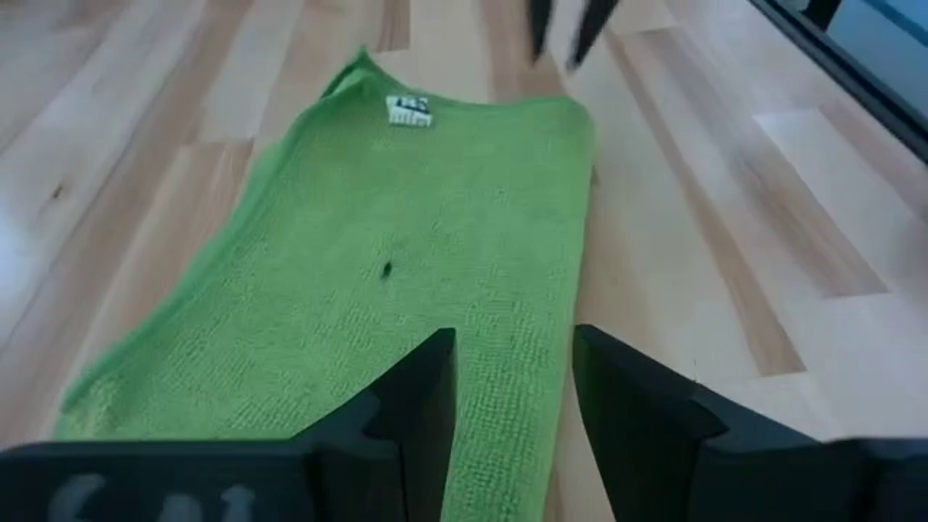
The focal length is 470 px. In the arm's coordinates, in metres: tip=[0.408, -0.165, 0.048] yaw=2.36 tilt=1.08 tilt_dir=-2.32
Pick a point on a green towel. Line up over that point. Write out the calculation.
Green towel: at (450, 200)
Spot straight below the gripper: (511, 430)
Error right in the image ≈ -0.022 m
Error up in the image ≈ 0.107 m
Image right, in the arm's axes = (cos(yaw), sin(yaw)) = (cos(2.36), sin(2.36)) = (-0.710, 0.704)
Image up, in the arm's axes = (-sin(yaw), cos(yaw)) = (-0.704, -0.710)
Move = error right * image right + error up * image up = -0.022 * (-0.710, 0.704) + 0.107 * (-0.704, -0.710) = (-0.060, -0.091) m
New position = tip + move = (0.408, -0.165) + (-0.060, -0.091) = (0.348, -0.256) m
Length of the move = sqrt((-0.060)^2 + (-0.091)^2) = 0.109 m
Lined up already (within 0.02 m)? 0.109 >= 0.02, so no
